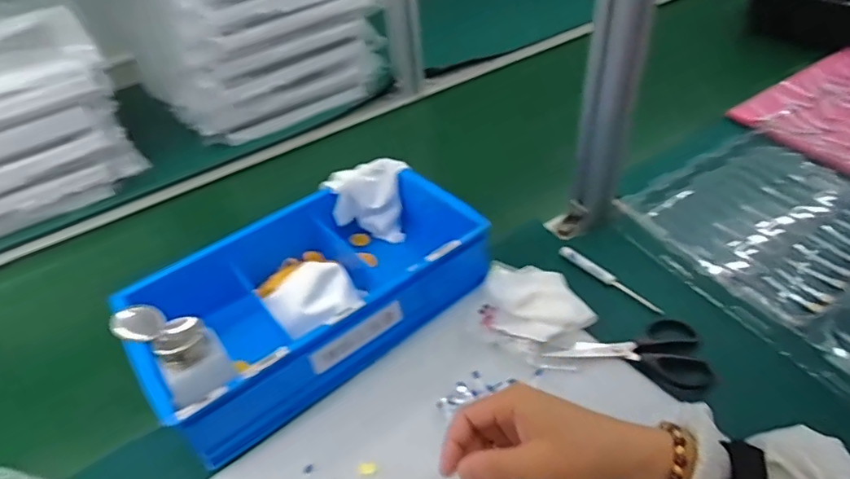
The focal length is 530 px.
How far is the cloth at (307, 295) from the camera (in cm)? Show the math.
Endpoints: (271, 316), (347, 272)
True size ≈ 9.2 cm
Size in the image = √((347 − 271)² + (316 − 272)²) = 88 px
Distance = focal length × true size / size in the image = 530 × 9.2 / 88 = 55.4 cm
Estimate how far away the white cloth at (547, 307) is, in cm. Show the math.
Endpoints: (485, 292), (597, 318)
True size ≈ 12.5 cm
Size in the image = √((597 − 485)² + (318 − 292)²) = 115 px
Distance = focal length × true size / size in the image = 530 × 12.5 / 115 = 57.6 cm
